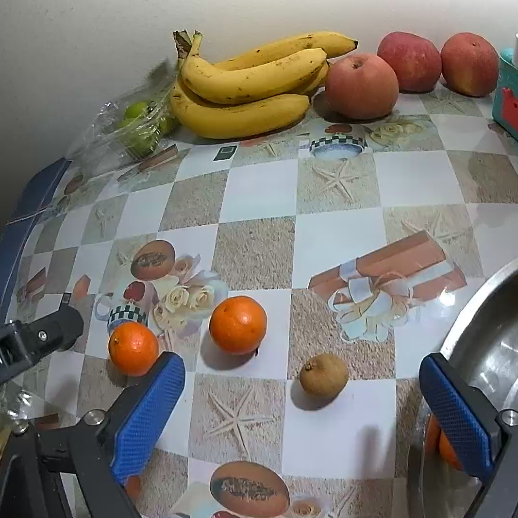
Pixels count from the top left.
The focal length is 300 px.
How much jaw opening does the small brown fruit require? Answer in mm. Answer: 27 millimetres
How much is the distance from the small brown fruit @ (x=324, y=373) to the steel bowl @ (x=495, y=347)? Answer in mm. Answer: 108 millimetres
